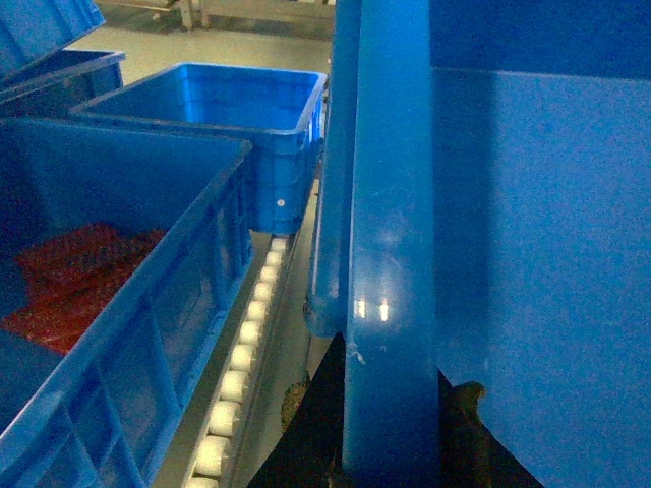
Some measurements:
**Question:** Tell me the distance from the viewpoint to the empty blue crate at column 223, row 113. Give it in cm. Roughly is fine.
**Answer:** Approximately 87 cm.

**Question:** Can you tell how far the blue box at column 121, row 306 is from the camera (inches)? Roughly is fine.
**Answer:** Approximately 10 in.

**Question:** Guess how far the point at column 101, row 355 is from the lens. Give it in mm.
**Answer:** Approximately 234 mm.

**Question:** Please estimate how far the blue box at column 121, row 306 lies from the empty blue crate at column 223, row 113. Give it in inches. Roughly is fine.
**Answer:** Approximately 28 in.

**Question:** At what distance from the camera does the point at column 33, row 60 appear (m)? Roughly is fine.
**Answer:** Approximately 0.68 m.

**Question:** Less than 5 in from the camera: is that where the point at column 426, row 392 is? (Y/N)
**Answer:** Y.

